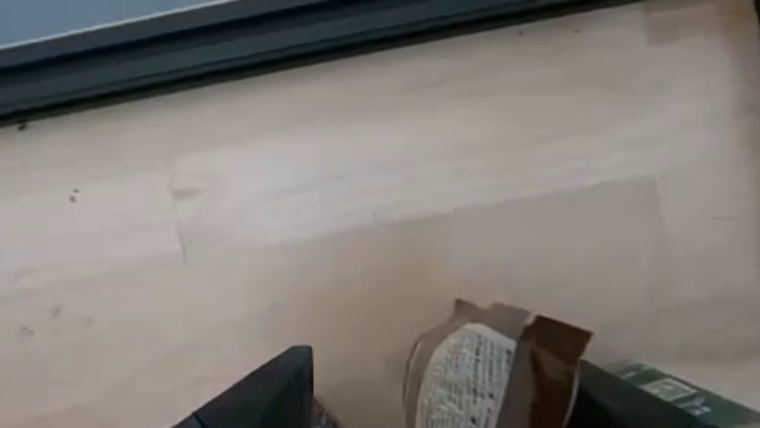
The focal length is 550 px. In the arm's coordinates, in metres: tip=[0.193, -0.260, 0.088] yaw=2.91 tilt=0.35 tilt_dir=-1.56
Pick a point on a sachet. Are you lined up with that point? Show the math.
Sachet: at (488, 422)
Spot straight below the gripper: (421, 316)
Error right in the image: about 0.012 m
Error up in the image: about -0.009 m
Image right, in the arm's axes = (cos(yaw), sin(yaw)) = (cos(2.91), sin(2.91)) = (-0.973, 0.230)
Image up, in the arm's axes = (-sin(yaw), cos(yaw)) = (-0.230, -0.973)
Move = error right * image right + error up * image up = 0.012 * (-0.973, 0.230) + (-0.009) * (-0.230, -0.973) = (-0.010, 0.012) m
Goal = tip + move = (0.193, -0.260) + (-0.010, 0.012) = (0.183, -0.248) m
Length of the move = sqrt((-0.010)^2 + 0.012^2) = 0.016 m
Lined up (within 0.02 m)? 0.016 < 0.02, so yes
